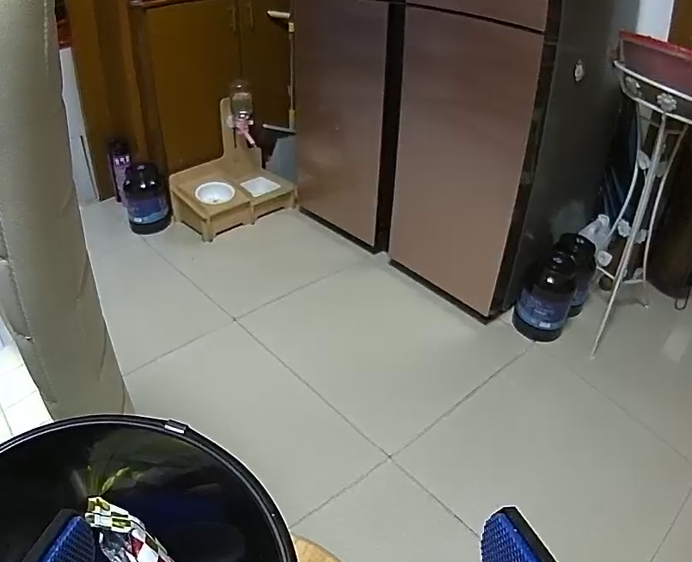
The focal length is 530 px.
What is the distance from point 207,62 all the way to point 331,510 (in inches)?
57.79

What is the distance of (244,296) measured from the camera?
1.49 m

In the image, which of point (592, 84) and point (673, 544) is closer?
point (673, 544)

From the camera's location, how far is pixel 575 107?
3.969ft

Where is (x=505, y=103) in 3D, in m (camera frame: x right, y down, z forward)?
(0.362, -0.411, 1.126)

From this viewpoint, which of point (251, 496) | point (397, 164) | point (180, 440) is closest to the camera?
point (251, 496)

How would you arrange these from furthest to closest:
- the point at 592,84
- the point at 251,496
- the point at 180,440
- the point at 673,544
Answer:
the point at 592,84 → the point at 673,544 → the point at 180,440 → the point at 251,496

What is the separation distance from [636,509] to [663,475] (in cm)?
14.4

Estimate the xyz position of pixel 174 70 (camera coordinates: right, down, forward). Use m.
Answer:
(-0.540, -0.718, 1.605)

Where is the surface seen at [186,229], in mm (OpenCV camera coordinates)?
(-545, -192, 1790)

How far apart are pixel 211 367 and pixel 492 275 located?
2.481 feet

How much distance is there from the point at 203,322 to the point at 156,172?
0.68 metres

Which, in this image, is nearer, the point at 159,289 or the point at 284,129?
the point at 159,289

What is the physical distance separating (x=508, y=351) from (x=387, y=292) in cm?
38.7

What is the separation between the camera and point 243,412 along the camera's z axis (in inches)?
45.08

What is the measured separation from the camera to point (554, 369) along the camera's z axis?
4.344 ft

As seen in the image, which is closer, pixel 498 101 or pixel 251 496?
pixel 251 496

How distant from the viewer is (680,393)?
1.28 metres

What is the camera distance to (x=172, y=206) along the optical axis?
1821mm

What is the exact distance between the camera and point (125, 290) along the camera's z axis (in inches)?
59.01

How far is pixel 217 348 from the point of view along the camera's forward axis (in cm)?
130.8

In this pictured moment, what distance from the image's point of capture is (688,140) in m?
1.43

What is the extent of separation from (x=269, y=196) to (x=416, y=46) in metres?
0.80
